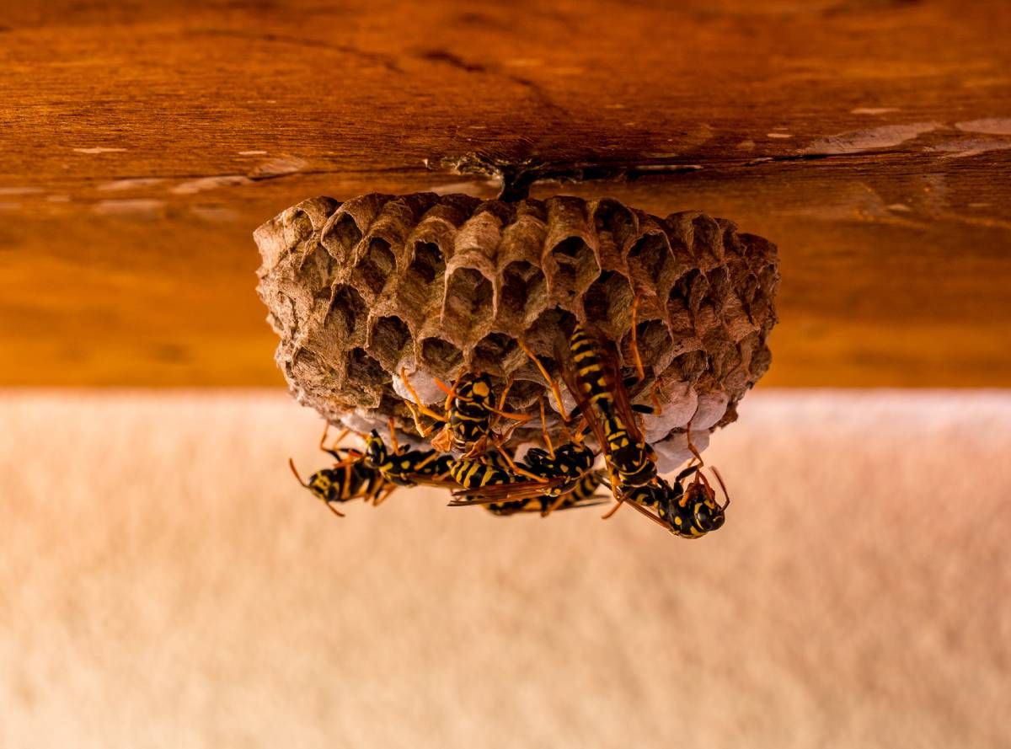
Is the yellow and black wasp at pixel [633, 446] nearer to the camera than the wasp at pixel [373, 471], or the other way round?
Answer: The yellow and black wasp is nearer the lens.
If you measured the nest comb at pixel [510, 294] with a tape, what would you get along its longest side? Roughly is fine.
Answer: close to 4 cm
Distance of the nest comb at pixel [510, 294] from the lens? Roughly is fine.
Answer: Roughly 12 cm from the viewpoint.
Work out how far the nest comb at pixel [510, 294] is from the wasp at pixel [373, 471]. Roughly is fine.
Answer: Approximately 4 cm.
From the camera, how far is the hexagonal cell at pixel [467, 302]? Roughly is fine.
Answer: I'd say 12 cm.
